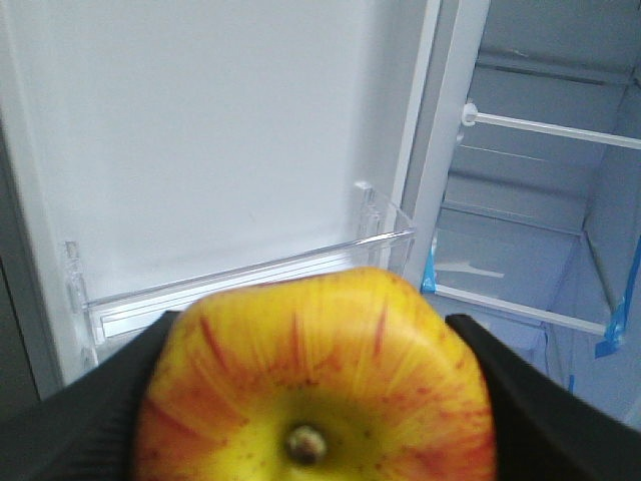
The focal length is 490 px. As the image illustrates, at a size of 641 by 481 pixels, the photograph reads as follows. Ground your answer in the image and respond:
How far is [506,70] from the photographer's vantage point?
0.996 metres

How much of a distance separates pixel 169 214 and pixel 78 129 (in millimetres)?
95

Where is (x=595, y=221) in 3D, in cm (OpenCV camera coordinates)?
(56.3, -0.5, 102.3)

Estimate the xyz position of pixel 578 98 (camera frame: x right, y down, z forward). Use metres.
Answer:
(0.506, -0.245, 0.979)

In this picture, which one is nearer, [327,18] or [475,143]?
[327,18]

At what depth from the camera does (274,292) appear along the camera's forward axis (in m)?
0.091

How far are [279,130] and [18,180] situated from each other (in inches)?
7.51

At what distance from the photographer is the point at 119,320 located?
1.291 feet

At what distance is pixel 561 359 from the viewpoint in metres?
1.025

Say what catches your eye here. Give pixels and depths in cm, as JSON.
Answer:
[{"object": "apple", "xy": [314, 386], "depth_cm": 8.4}]

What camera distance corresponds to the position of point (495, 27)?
37.99 inches

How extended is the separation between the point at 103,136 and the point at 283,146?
0.142 meters

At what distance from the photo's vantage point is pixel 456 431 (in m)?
0.071

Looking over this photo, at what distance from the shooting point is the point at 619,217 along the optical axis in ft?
2.983

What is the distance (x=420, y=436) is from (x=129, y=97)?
1.049ft

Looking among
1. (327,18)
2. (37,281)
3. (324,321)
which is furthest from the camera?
(327,18)

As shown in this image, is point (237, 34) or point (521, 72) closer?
point (237, 34)

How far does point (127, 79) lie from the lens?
0.327m
